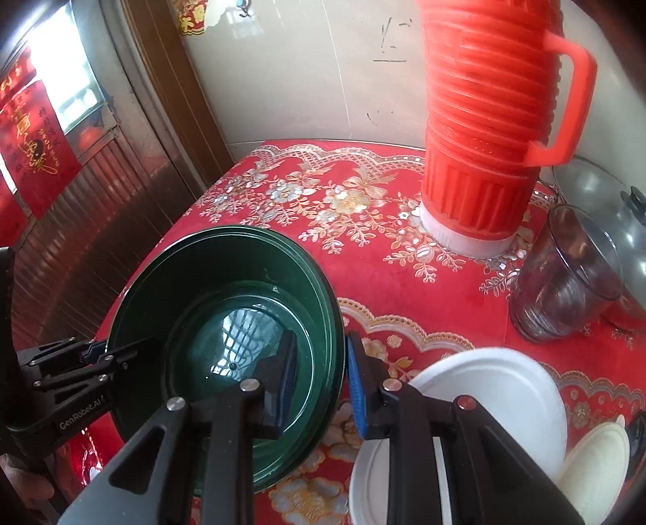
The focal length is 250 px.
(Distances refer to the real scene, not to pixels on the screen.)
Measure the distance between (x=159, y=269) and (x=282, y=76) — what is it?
419 mm

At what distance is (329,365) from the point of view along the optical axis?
0.10 m

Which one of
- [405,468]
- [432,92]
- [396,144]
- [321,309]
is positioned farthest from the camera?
[396,144]

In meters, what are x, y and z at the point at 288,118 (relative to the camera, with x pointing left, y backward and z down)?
(0.065, -0.439, -0.317)

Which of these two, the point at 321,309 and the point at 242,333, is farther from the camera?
the point at 242,333

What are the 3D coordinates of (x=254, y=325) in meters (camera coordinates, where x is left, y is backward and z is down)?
(0.049, -0.180, 0.039)

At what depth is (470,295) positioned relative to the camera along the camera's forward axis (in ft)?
0.66

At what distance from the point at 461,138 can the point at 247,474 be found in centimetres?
22.5

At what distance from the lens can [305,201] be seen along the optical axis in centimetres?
32.8

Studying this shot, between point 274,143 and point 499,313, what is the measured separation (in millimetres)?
499

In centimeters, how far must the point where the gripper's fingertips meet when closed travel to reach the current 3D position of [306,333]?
4.3

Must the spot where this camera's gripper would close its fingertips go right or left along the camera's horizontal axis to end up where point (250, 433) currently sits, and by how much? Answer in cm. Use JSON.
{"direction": "left", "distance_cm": 2.2}

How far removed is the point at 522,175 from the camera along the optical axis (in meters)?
0.14

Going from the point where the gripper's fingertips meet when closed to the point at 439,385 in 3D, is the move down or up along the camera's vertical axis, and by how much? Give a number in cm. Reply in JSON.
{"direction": "down", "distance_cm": 2.9}

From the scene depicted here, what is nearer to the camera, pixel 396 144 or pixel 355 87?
pixel 355 87

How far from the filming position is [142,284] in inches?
6.22

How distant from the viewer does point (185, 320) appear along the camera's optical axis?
18.7 centimetres

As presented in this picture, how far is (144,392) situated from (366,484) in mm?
166

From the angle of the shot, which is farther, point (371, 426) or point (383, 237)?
point (383, 237)

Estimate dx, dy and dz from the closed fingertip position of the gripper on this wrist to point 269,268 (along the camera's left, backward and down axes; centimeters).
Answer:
(3.7, -4.4, -3.9)

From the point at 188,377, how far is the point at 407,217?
0.912 ft

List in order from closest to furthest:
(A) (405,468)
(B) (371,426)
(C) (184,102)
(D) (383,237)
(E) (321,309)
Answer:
(A) (405,468) → (B) (371,426) → (E) (321,309) → (D) (383,237) → (C) (184,102)

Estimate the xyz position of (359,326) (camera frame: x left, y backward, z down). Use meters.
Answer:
(-0.034, -0.211, 0.046)

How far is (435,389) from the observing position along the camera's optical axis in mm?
123

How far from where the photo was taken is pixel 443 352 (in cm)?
18.0

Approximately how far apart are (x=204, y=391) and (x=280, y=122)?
0.51 m

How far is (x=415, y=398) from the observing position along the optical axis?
0.07m
